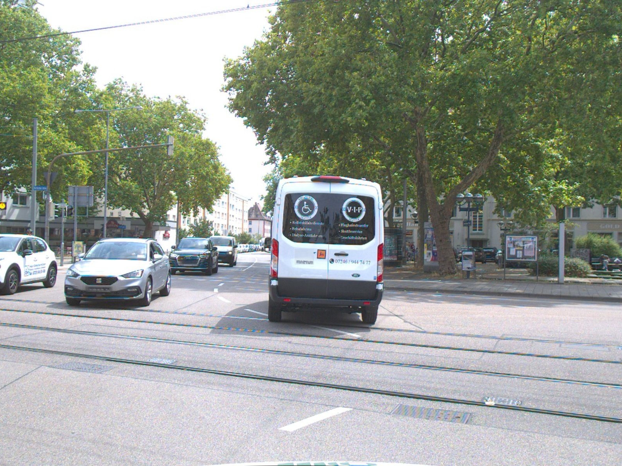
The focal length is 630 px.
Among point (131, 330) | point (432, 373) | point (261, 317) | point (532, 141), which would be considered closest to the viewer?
point (432, 373)

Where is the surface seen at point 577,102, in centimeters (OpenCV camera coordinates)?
(1291, -605, 3073)

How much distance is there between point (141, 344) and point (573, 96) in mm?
22358

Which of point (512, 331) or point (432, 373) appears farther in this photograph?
point (512, 331)

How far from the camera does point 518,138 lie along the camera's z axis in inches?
1512

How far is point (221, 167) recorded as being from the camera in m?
76.0

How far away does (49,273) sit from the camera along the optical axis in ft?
59.0

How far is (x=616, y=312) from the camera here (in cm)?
1582

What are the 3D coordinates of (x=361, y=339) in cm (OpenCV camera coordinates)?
(77, 156, 963)

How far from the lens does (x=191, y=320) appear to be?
11.4 m

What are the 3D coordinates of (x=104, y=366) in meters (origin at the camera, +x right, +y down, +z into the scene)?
(-2.41, 1.48, 7.26)

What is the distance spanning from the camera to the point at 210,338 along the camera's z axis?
9.26 m

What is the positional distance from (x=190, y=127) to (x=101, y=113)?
23.8m

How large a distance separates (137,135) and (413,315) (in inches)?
2333

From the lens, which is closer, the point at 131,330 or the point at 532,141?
the point at 131,330

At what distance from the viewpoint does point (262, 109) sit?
93.2ft

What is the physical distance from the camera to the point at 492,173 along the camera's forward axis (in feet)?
126

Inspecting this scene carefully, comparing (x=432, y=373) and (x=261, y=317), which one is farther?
(x=261, y=317)

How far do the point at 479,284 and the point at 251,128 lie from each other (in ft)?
40.6

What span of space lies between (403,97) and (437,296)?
914cm

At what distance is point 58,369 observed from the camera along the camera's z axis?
7036 mm

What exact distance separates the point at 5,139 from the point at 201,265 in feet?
79.8

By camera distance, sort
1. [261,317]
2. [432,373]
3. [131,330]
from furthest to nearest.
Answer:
[261,317] > [131,330] > [432,373]
